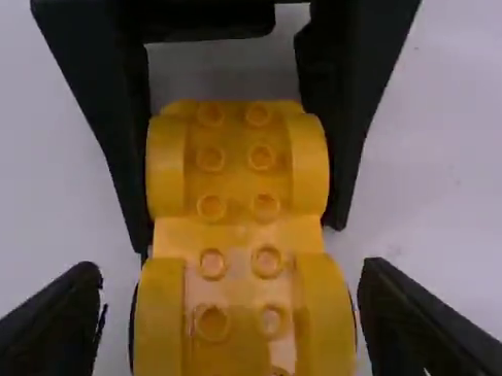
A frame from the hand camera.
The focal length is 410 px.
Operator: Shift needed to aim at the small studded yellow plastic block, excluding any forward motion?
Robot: 0.3 centimeters right and 1.6 centimeters down
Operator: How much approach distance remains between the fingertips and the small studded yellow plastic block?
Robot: 1.1 centimeters
